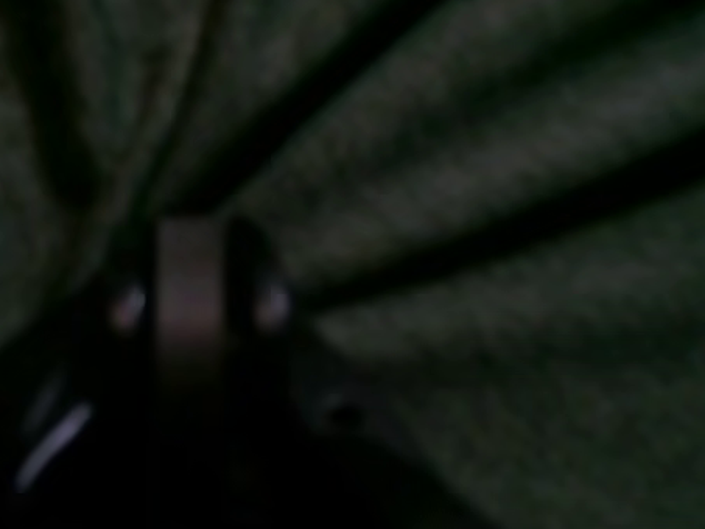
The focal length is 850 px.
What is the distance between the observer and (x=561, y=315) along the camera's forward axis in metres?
0.12

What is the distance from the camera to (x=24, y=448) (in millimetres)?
75

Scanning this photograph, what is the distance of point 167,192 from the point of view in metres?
0.11

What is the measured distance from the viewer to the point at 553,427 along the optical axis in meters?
0.12
